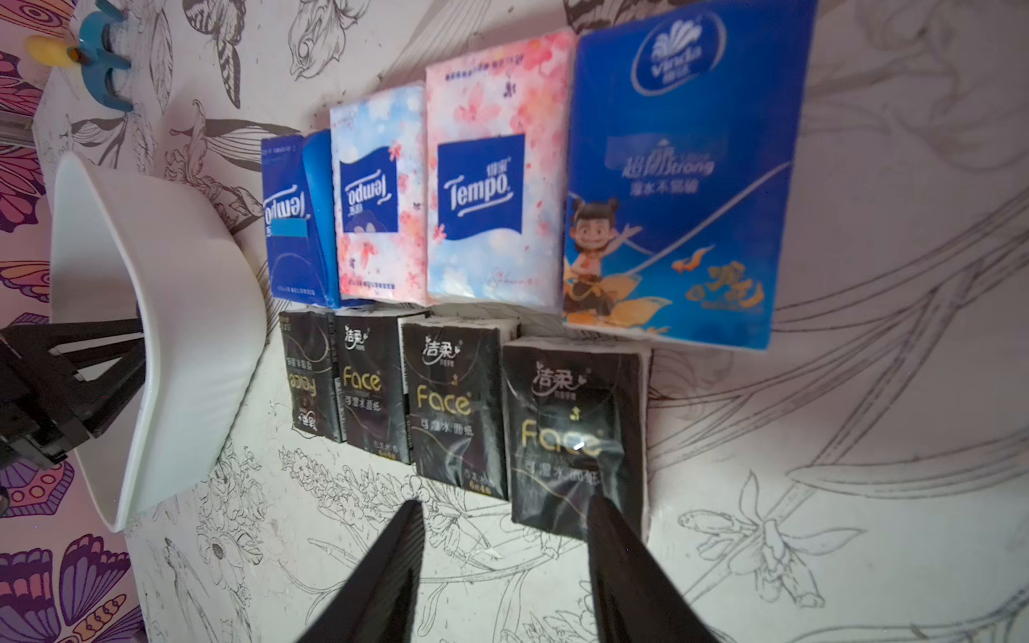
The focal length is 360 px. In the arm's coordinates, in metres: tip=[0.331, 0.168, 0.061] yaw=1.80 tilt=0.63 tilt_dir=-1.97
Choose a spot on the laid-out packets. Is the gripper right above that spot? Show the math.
Laid-out packets: pixel (479, 223)
Where the gripper would land: (552, 470)
Offset right in the picture ≈ -0.024 m
Offset up in the picture ≈ 0.076 m
Picture right, in the arm's axes = (cos(yaw), sin(yaw)) = (cos(1.80), sin(1.80)) = (-0.227, 0.974)
Picture up, in the arm's axes = (-sin(yaw), cos(yaw)) = (-0.974, -0.227)
Move = offset right * picture right + offset up * picture up = -0.024 * (-0.227, 0.974) + 0.076 * (-0.974, -0.227) = (-0.069, -0.041) m
New position = tip + move = (0.331, 0.168) + (-0.069, -0.041) = (0.262, 0.127) m
Distance to move = sqrt((-0.069)^2 + (-0.041)^2) = 0.080 m
Lined up (within 0.02 m)? 0.080 >= 0.02, so no
